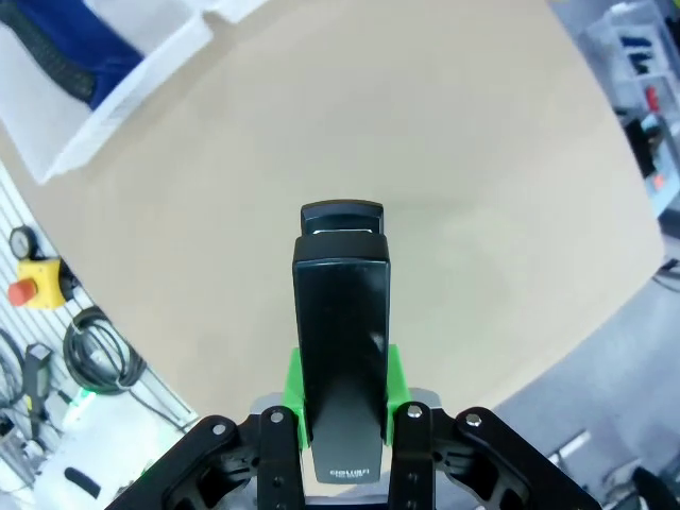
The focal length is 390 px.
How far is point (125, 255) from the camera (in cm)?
36.6
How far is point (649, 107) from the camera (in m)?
1.086
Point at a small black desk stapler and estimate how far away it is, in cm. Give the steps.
Location: (340, 319)
Edges: (299, 342), (388, 342)
Apparent size = 388 − 299 = 89 px
Actual size ≈ 2.5 cm
Depth = focal length × actual size ÷ apparent size = 390 × 2.5 ÷ 89 = 11.0 cm
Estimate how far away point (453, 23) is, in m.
0.310
